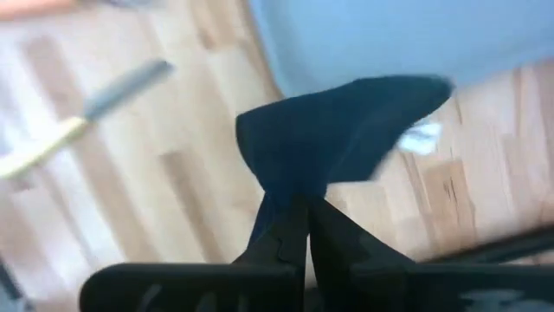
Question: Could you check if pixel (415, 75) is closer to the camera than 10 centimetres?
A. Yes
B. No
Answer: B. No

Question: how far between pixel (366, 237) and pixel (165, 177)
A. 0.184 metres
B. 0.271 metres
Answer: B. 0.271 metres

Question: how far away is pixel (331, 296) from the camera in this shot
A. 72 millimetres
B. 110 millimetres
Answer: A. 72 millimetres

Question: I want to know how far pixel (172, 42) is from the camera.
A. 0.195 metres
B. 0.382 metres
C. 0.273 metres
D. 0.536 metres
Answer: C. 0.273 metres

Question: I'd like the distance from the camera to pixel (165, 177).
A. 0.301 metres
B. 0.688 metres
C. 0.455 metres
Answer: A. 0.301 metres

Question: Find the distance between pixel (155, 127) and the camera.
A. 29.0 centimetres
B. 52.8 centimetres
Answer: A. 29.0 centimetres

